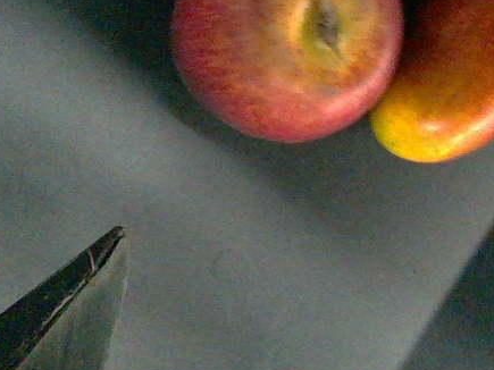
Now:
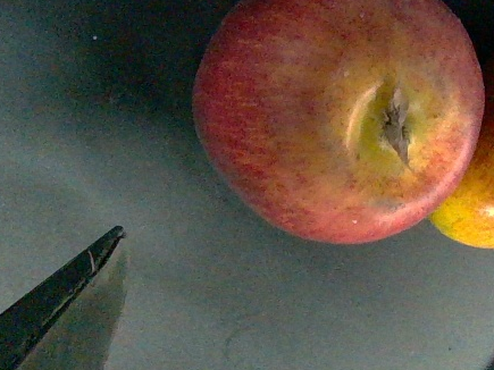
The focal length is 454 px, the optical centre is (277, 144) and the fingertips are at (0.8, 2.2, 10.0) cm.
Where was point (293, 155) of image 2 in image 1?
[250, 50]
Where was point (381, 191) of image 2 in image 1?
[321, 80]
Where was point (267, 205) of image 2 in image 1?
[232, 102]
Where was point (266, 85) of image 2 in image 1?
out of view
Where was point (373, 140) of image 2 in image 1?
[311, 39]
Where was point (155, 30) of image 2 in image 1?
out of view
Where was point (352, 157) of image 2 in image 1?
[296, 51]
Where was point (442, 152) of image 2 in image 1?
[367, 50]
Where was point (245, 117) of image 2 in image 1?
[211, 28]
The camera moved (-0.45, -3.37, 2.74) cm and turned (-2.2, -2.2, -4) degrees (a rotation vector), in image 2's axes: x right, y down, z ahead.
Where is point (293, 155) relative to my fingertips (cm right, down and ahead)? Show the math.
Match in image 1: (250, 50)
Lens distortion: small
Without the rotation = (250, 50) rotated by (2.2, 2.2, 4) degrees = (275, 31)
Disparity in y = 31 - 155 = -124 px
Pixels from centre = 31 - 144 = -113 px
Depth = (focal length * move down - pixels from centre * move ahead) / disparity = (454 * (-3.37) - (-113) * 2.74) / (-124) = (-1529.98 - (-309.62)) / (-124) = -1220.36 / (-124) = 9.8 cm
Right of the camera = (x - centre x) * depth / focal length = (293 - 277) * 9.8 / 454 = 0.3 cm
Down from the camera = (y - centre y) * depth / focal length = (155 - 144) * 9.8 / 454 = 0.2 cm
From the fingertips = (right, down, depth) - fingertips = (0.3, 0.2, 9.8) - (0.8, 2.2, 10.0) = (-0.5, -2.0, -0.2) cm
Between the fingers? no
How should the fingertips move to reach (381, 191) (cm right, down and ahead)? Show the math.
Match in image 1: (321, 80)
Lens distortion: small
Without the rotation = (321, 80) rotated by (2.2, 2.2, 4) degrees = (344, 66)
Disparity in y = 66 - 191 = -125 px
Pixels from centre = 66 - 144 = -78 px
Depth = (focal length * move down - pixels from centre * move ahead) / disparity = (454 * (-3.37) - (-78) * 2.74) / (-125) = (-1529.98 - (-213.72)) / (-125) = -1316.26 / (-125) = 10.5 cm
Right of the camera = (x - centre x) * depth / focal length = (381 - 277) * 10.5 / 454 = 2.4 cm
Down from the camera = (y - centre y) * depth / focal length = (191 - 144) * 10.5 / 454 = 1.1 cm
From the fingertips = (right, down, depth) - fingertips = (2.4, 1.1, 10.5) - (0.8, 2.2, 10.0) = (1.6, -1.1, 0.5) cm
Between the fingers? maybe
